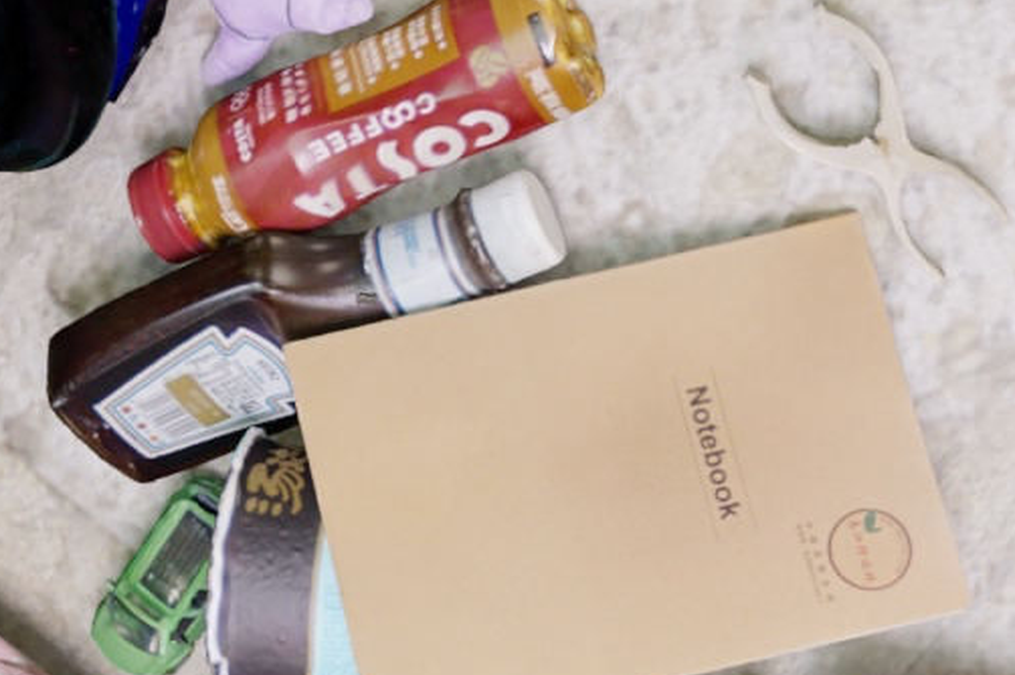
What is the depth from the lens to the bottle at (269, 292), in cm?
68.3
